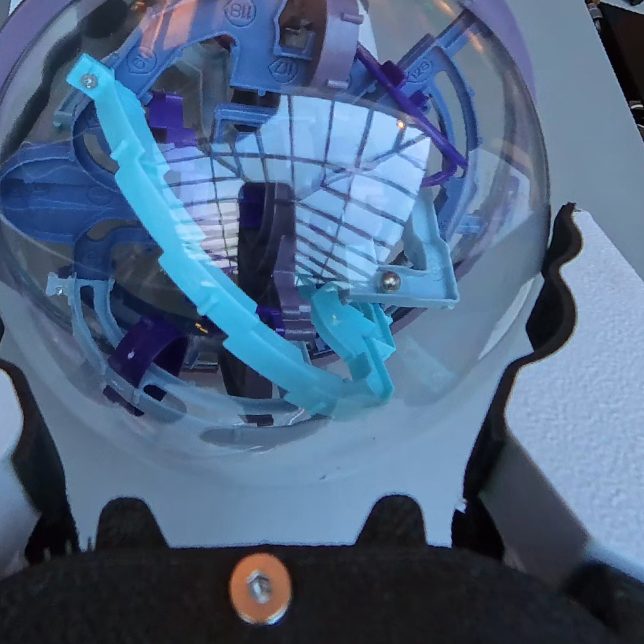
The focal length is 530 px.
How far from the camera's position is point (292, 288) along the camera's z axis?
0.384 ft

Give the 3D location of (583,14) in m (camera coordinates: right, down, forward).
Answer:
(0.236, -0.283, 0.459)

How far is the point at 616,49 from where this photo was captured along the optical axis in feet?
1.514

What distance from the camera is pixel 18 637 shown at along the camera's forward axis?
51mm

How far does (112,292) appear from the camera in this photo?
0.122 m

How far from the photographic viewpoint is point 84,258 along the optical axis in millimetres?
117

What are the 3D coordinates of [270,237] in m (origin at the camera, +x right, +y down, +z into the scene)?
(-0.012, -0.019, 0.113)

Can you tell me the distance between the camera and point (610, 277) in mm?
102

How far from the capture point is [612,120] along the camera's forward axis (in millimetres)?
413

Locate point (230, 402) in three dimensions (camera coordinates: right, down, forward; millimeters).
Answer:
(-23, 17, 129)

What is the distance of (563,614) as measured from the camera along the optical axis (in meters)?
0.057

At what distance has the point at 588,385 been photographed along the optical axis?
82 mm
